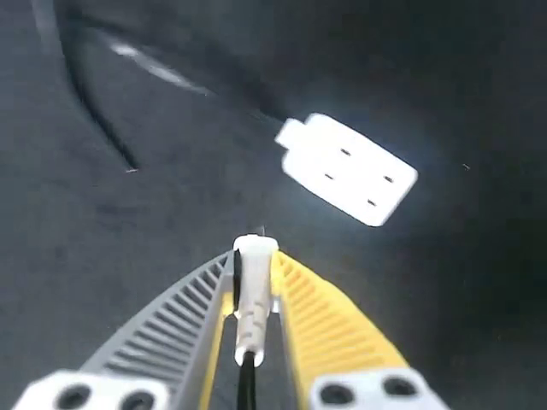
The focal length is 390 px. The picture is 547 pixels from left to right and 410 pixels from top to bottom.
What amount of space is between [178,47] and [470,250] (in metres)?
0.164

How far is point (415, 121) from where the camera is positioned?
0.564 feet

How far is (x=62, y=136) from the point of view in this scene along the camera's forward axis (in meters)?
0.186

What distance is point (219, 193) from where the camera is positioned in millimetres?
188

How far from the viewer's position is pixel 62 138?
0.186 metres

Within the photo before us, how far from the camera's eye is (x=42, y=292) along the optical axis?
0.211 m

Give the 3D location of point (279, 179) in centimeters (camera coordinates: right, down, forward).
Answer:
(0.7, -1.0, 18.4)

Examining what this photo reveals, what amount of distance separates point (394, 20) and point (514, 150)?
0.253 feet

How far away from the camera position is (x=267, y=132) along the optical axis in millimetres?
178

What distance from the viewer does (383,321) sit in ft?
0.652

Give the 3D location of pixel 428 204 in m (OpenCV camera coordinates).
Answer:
(0.076, 0.002, 0.181)

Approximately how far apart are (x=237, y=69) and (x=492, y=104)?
0.111 metres

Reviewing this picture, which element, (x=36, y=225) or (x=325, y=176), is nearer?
(x=325, y=176)

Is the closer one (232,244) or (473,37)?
(473,37)

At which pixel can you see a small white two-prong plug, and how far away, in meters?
[254,295], 0.126 meters

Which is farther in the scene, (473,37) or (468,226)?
(468,226)

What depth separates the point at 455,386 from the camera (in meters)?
0.206

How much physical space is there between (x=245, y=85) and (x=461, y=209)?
11.4 centimetres

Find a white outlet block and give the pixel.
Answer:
[349,167]
